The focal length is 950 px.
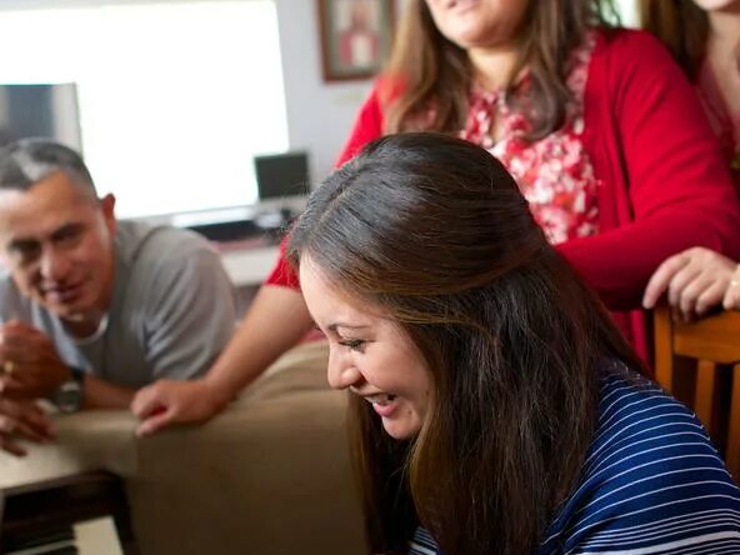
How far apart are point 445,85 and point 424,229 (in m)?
0.70

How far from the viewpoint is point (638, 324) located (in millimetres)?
1469

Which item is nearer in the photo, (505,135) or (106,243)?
(505,135)

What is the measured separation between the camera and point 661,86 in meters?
1.43

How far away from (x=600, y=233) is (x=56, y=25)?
531 cm

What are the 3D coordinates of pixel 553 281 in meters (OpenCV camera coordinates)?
(0.20, 0.00, 1.03)

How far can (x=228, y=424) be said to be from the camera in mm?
1540

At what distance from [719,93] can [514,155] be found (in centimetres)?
41

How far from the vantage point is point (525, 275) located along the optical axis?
3.34ft

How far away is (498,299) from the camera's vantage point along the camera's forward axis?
1.01 m

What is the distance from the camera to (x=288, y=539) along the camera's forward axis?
5.51ft

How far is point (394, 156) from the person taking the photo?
3.30 feet

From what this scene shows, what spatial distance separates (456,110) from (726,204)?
0.46 meters

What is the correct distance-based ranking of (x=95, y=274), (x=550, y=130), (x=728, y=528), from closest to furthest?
(x=728, y=528) < (x=550, y=130) < (x=95, y=274)

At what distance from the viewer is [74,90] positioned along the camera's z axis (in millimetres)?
5231

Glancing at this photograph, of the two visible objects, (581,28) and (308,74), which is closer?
(581,28)

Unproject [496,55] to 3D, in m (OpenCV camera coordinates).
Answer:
(0.21, -0.37, 1.55)

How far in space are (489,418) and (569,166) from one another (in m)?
0.58

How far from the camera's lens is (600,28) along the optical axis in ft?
4.99

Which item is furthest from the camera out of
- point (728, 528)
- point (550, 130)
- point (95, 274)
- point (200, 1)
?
point (200, 1)

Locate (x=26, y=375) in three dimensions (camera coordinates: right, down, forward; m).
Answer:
(-0.56, 0.16, 1.55)

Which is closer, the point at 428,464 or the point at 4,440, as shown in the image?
the point at 428,464

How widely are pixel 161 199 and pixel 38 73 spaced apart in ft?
3.65
